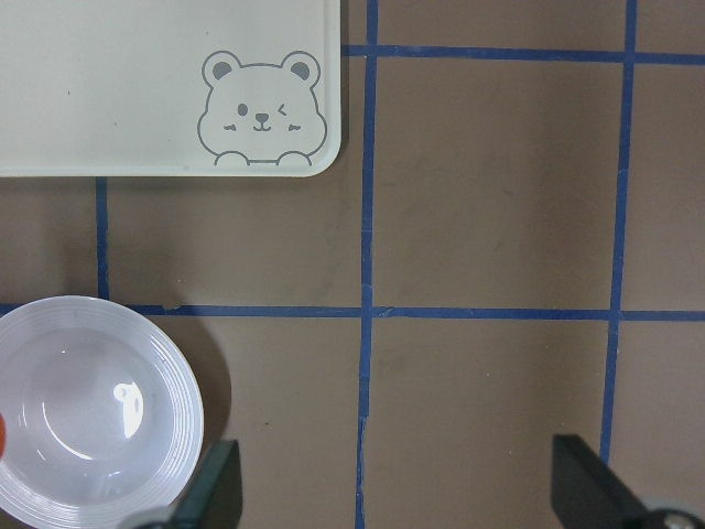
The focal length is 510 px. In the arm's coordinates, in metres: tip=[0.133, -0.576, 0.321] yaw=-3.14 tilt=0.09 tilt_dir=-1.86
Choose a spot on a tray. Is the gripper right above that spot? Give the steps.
Tray: at (132, 99)
Going straight down, the gripper lands at: (360, 315)
Gap right in the picture ≈ -0.201 m
Gap up in the picture ≈ 0.201 m
Picture right, in the arm's axes = (cos(yaw), sin(yaw)) = (cos(-3.14), sin(-3.14)) = (-1.000, -0.002)
Picture up, in the arm's axes = (-sin(yaw), cos(yaw)) = (0.002, -1.000)
Move = gap right * picture right + gap up * picture up = -0.201 * (-1.000, -0.002) + 0.201 * (0.002, -1.000) = (0.201, -0.201) m
Target = tip + move = (0.133, -0.576) + (0.201, -0.201) = (0.334, -0.777) m
Length of the move = sqrt(0.201^2 + (-0.201)^2) = 0.284 m
Lined up (within 0.02 m)? 0.284 >= 0.02, so no
